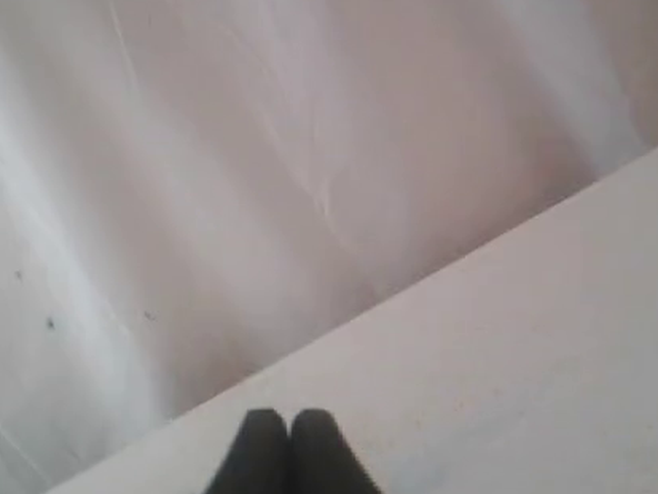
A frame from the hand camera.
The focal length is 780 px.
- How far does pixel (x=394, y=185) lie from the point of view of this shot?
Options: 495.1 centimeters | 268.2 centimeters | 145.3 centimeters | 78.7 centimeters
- 78.7 centimeters
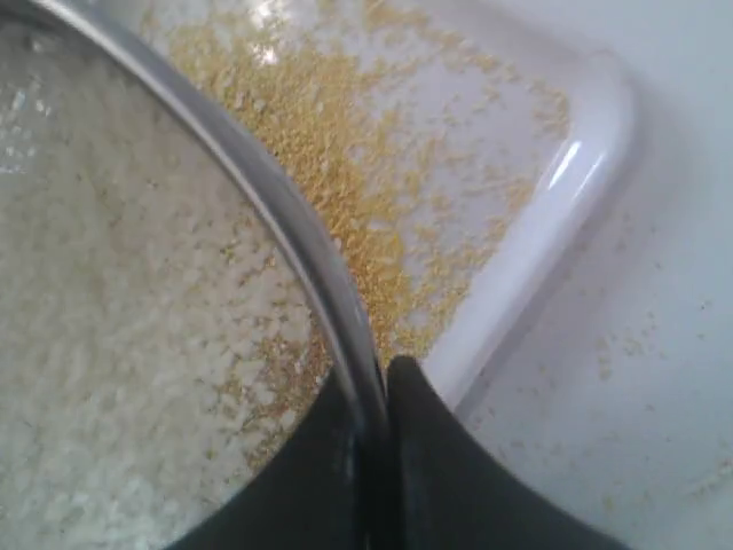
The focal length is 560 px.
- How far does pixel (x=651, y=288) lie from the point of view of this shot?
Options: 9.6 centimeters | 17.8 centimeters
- 17.8 centimeters
